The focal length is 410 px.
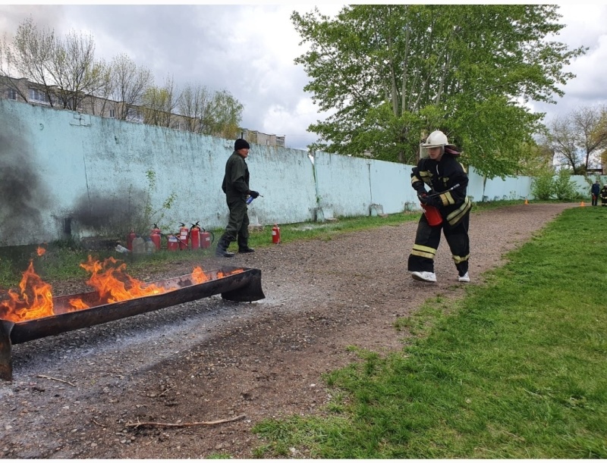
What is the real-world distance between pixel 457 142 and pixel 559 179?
16841 millimetres

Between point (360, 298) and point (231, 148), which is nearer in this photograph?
point (360, 298)

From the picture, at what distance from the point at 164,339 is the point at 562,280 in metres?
5.24

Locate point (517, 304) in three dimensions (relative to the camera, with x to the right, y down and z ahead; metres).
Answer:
(2.43, 0.83, 4.70)

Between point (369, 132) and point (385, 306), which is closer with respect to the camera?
point (385, 306)

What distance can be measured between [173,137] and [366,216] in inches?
375

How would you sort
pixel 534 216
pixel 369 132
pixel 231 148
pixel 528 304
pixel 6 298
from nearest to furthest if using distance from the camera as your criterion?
pixel 6 298 < pixel 528 304 < pixel 231 148 < pixel 534 216 < pixel 369 132

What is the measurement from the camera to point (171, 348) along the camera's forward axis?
341 centimetres

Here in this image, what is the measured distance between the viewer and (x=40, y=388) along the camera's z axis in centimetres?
269

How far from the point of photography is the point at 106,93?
2486 centimetres

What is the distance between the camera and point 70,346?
3.38 meters

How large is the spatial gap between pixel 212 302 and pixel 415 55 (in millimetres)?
22275

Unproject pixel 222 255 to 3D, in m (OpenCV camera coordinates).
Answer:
(-1.45, 0.44, 7.41)

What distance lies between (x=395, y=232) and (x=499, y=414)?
1004 cm

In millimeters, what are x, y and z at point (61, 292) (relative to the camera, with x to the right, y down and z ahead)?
(-2931, 743, 4996)

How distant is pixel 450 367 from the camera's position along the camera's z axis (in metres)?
3.02

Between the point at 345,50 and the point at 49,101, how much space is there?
647 inches

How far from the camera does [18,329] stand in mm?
2697

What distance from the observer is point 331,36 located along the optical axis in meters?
21.9

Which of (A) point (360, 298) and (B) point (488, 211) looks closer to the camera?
(A) point (360, 298)

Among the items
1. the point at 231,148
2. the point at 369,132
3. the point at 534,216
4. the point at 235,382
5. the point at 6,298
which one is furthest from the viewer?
the point at 369,132

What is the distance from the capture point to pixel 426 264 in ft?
19.0

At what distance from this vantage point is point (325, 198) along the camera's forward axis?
14633mm
